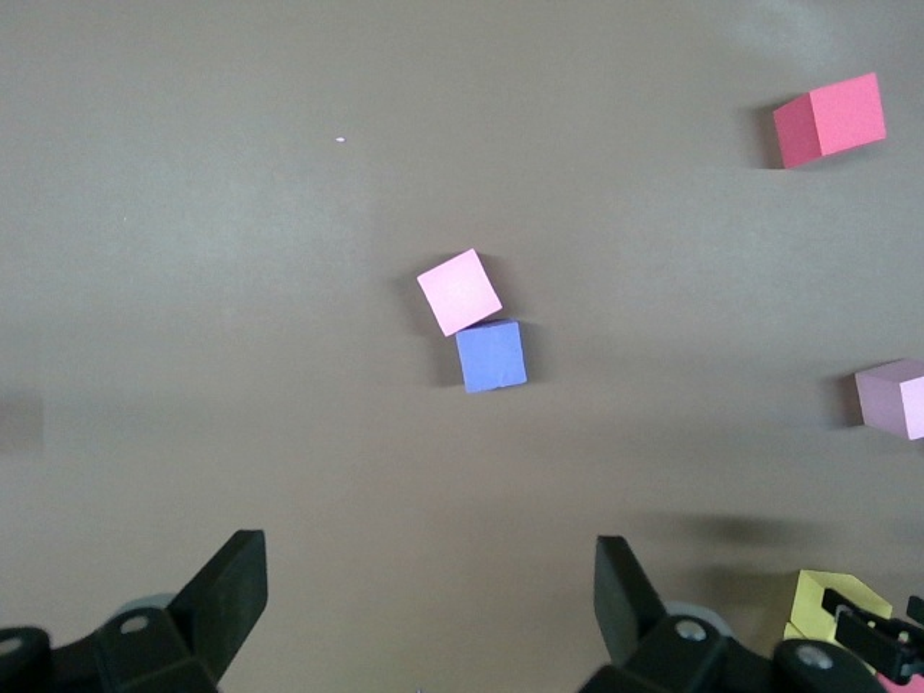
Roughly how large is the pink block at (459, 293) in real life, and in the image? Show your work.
Real span ≈ 6.1 cm
Edges: (445, 263), (474, 323)
Span in pixels = sqrt((474 - 445)^2 + (323 - 263)^2) = 67 px
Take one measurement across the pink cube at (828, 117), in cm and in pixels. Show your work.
Real span ≈ 6.1 cm
Edges: (819, 88), (840, 152)
Span in pixels = sqrt((840 - 819)^2 + (152 - 88)^2) = 67 px
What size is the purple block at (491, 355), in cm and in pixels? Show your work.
Real span ≈ 6.0 cm
Edges: (486, 324), (497, 386)
Span in pixels = sqrt((497 - 486)^2 + (386 - 324)^2) = 63 px
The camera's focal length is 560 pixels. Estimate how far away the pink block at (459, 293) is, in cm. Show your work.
Depth = focal length * real span / span in pixels = 560 * 6.1 / 67 = 51.0 cm
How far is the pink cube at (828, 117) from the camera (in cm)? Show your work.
Depth = focal length * real span / span in pixels = 560 * 6.1 / 67 = 51.0 cm
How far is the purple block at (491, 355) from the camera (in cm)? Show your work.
Depth = focal length * real span / span in pixels = 560 * 6.0 / 63 = 53.3 cm
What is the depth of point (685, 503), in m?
0.613
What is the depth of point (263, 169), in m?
0.563
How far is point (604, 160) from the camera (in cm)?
56.5
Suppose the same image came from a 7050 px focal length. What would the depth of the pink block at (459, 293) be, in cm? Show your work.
Depth = focal length * real span / span in pixels = 7050 * 6.1 / 67 = 641.9 cm
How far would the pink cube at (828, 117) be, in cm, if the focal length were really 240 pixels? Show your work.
Depth = focal length * real span / span in pixels = 240 * 6.1 / 67 = 21.9 cm
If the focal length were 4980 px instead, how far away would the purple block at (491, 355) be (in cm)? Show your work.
Depth = focal length * real span / span in pixels = 4980 * 6.0 / 63 = 474.3 cm
